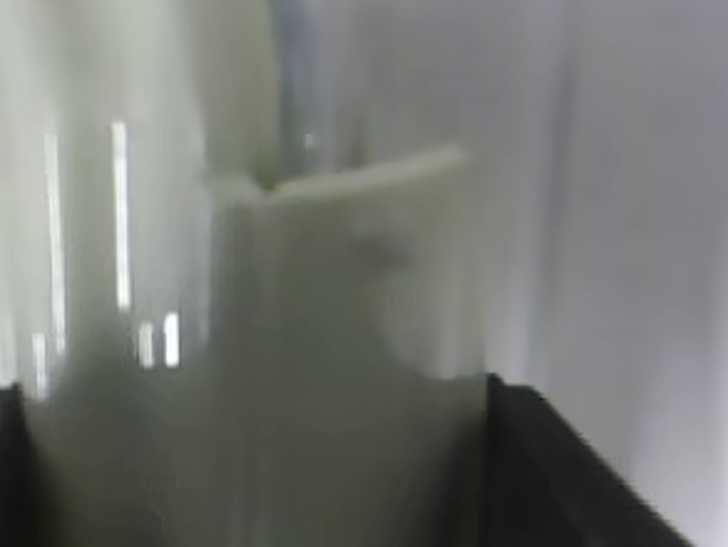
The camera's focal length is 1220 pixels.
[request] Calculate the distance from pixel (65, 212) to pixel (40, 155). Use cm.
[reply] 0.5cm
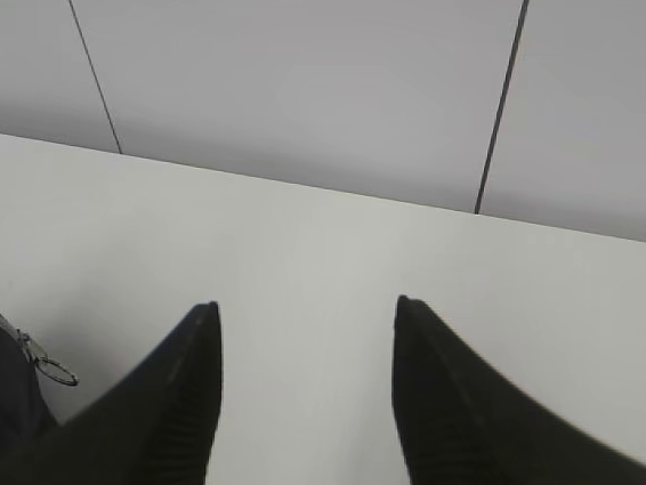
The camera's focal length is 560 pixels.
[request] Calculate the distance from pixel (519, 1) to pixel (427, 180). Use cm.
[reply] 18.6cm
